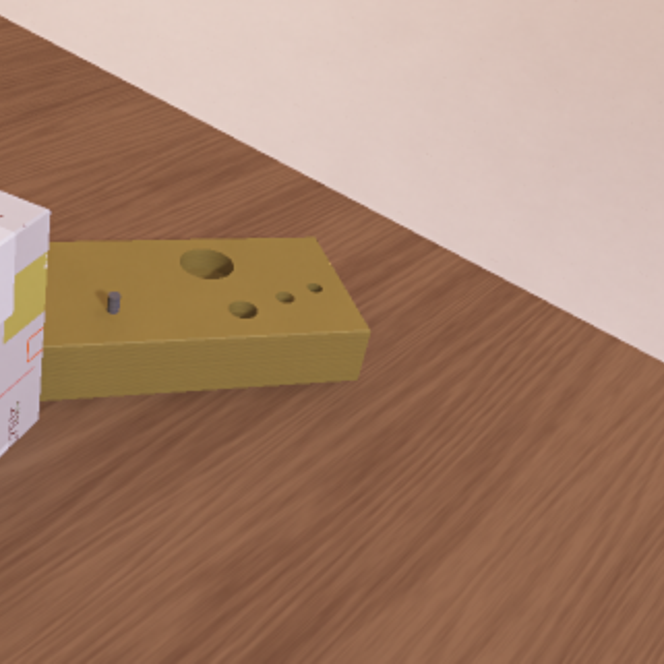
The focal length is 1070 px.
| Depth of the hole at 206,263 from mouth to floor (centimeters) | 0.9 |
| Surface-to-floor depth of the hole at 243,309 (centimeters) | 0.5 |
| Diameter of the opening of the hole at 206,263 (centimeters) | 2.2 |
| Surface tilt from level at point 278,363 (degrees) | 90 |
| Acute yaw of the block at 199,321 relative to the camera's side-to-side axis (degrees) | 20 |
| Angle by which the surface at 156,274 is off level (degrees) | 0 |
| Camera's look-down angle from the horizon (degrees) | 35 |
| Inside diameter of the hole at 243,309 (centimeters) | 1.2 |
